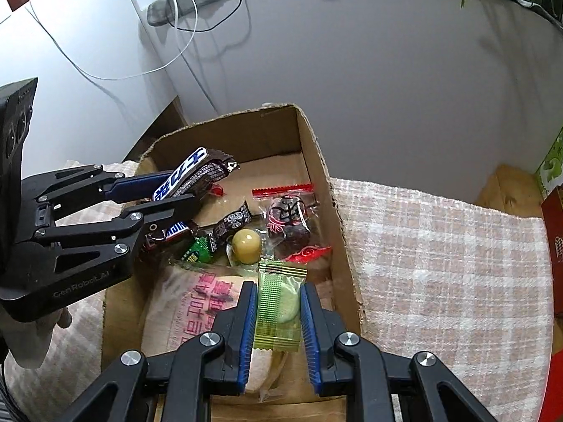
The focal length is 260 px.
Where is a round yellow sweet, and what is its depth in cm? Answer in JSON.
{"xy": [247, 244], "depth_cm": 20.5}
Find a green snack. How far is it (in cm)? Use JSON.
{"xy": [279, 278], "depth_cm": 12.8}
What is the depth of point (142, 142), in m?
0.756
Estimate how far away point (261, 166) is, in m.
0.271
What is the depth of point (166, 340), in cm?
15.7
